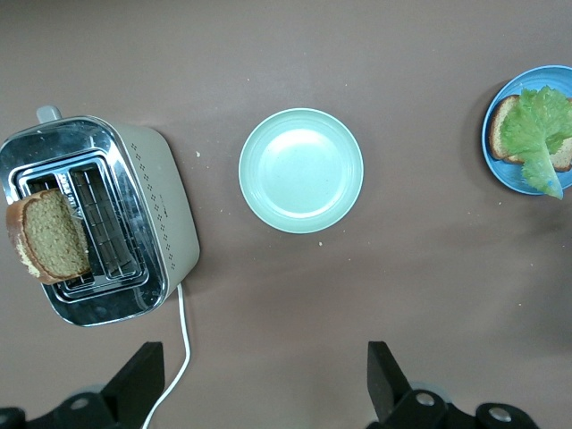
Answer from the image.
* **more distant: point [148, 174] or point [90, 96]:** point [90, 96]
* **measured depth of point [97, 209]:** 16.2in
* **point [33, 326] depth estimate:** 24.4in
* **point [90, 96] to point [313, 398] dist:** 25.7in
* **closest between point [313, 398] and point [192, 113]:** point [192, 113]
